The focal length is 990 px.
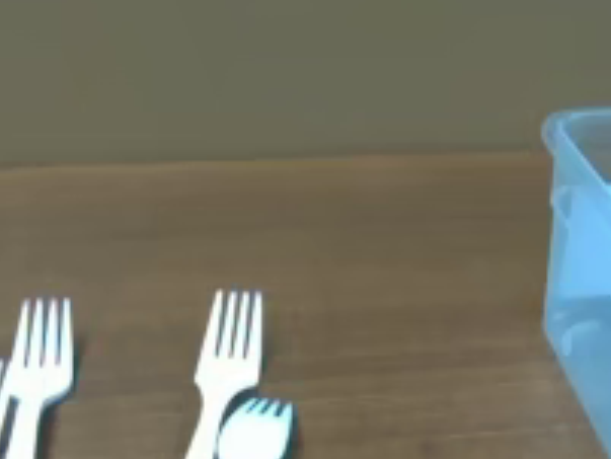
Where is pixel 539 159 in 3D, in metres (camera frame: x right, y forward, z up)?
(0.144, 0.621, 0.043)

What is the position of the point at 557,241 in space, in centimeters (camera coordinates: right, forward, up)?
(10.4, 41.4, -0.5)

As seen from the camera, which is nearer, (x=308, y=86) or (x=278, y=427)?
(x=278, y=427)

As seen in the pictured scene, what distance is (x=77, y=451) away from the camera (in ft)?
1.233

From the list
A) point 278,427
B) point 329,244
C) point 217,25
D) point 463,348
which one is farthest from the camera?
point 217,25

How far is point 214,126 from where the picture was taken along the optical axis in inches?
24.22

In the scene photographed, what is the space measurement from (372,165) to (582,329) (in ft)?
0.783

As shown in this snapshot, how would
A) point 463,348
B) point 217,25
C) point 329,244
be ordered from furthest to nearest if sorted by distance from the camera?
1. point 217,25
2. point 329,244
3. point 463,348

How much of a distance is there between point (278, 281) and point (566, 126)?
0.523ft

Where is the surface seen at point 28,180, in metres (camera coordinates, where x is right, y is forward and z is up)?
(-0.169, 0.596, 0.029)

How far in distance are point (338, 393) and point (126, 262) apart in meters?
0.153

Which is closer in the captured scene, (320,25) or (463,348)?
(463,348)

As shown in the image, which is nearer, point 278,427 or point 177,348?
point 278,427

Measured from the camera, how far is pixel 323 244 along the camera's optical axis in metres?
0.525

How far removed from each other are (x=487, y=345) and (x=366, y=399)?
0.223 feet

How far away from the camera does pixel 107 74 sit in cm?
59.3

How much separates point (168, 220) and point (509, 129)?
228 millimetres

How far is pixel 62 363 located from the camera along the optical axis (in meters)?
0.424

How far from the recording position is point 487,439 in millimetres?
385

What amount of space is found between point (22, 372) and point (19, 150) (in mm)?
227

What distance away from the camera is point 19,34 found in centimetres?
57.7

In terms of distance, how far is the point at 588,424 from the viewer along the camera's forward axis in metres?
0.393

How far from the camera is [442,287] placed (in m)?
0.486
